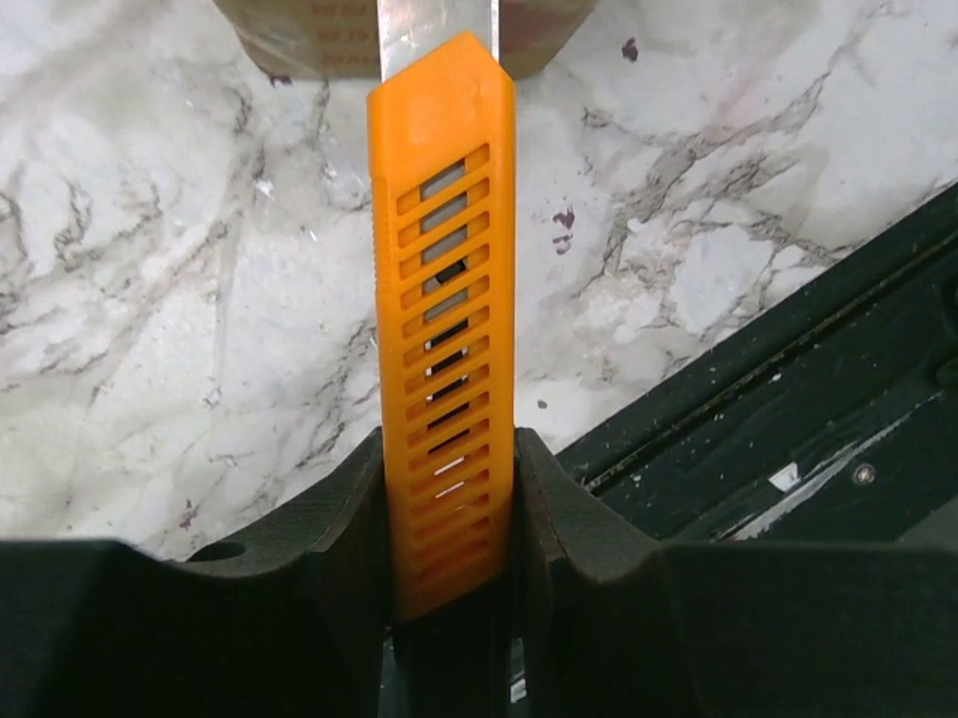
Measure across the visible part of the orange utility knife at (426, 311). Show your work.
Physical size ≈ 2.1 cm
Edge pixels: (377, 311), (514, 311)
Size in pixels = 514 − 377 = 137 px
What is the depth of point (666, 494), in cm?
30.2
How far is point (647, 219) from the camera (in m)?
0.274
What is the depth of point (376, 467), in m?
0.110
